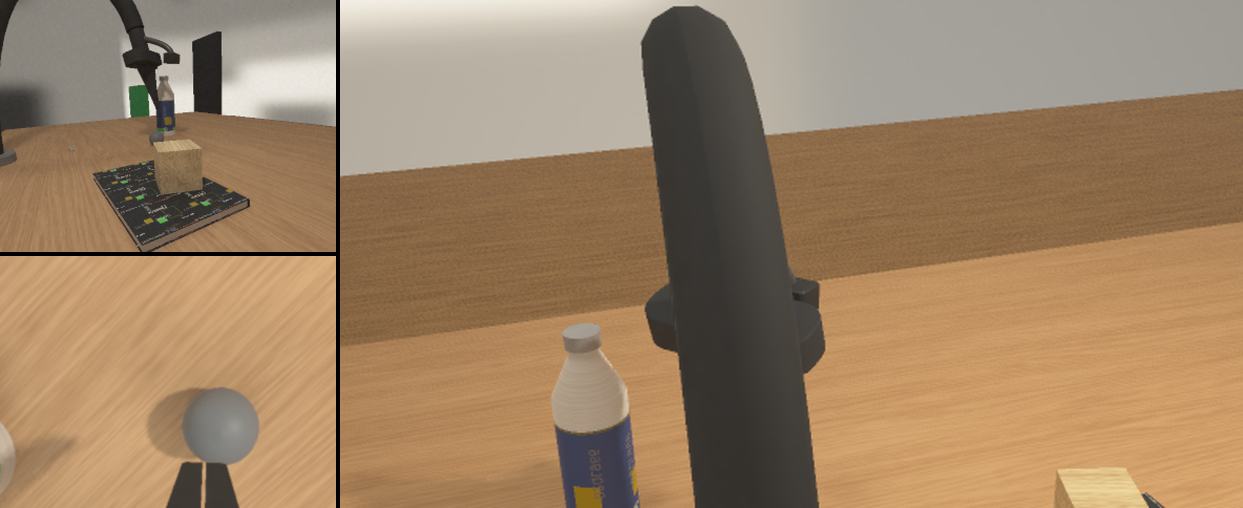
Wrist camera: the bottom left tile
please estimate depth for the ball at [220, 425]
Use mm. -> 165mm
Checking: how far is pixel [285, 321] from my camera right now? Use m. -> 0.192m
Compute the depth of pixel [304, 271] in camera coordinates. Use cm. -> 18.7cm
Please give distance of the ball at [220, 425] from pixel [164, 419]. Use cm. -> 5.1cm
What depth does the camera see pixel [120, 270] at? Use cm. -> 20.0cm
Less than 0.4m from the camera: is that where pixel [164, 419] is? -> Yes
